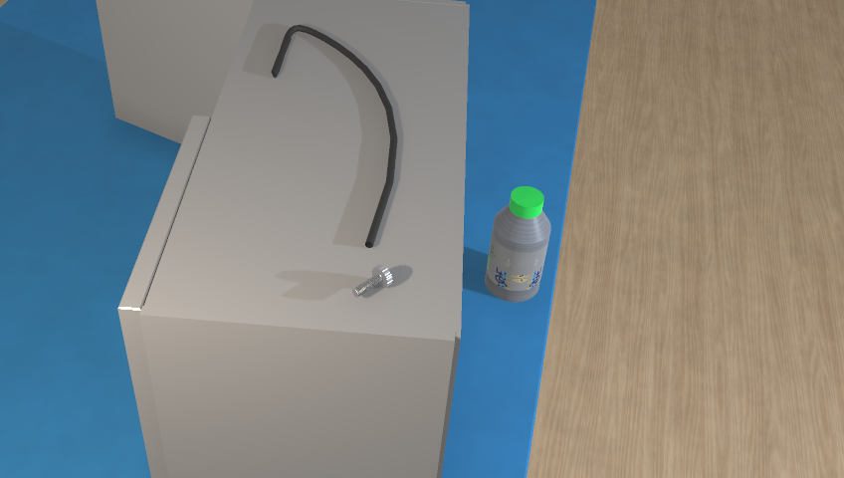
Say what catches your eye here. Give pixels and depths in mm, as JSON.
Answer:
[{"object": "bottle", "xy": [518, 246], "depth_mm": 890}]

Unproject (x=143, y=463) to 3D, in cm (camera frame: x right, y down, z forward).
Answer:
(-21.9, 17.7, 77.6)

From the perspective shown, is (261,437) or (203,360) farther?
(261,437)

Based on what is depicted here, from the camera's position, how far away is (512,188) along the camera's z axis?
1.065 metres

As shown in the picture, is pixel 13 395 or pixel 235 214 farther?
pixel 13 395

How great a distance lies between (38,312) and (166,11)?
315 millimetres

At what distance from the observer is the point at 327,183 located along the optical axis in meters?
0.692

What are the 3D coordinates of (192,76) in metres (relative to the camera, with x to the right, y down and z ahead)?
(-0.234, -0.166, 1.006)

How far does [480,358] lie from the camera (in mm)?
881

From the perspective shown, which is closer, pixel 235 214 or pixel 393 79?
pixel 235 214

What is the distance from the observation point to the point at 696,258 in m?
2.254

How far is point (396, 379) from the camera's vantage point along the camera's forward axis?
0.616 meters

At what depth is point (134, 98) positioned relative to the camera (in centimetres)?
107.0

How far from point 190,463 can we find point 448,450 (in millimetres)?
218

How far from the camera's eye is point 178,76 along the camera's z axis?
101.6 cm

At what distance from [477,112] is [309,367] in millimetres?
616

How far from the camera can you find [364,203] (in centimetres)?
67.9

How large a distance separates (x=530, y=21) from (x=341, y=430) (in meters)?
0.827
